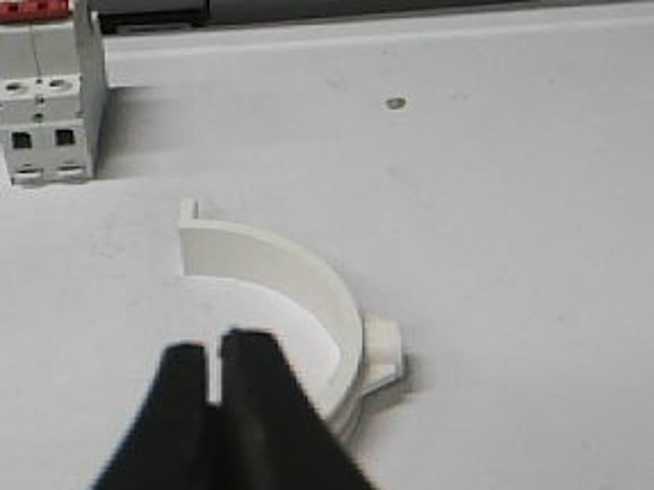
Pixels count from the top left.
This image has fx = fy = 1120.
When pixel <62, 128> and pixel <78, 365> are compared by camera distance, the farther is pixel <62, 128>.
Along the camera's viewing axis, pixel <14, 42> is 0.43 meters out.
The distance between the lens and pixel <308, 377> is 0.36 meters.
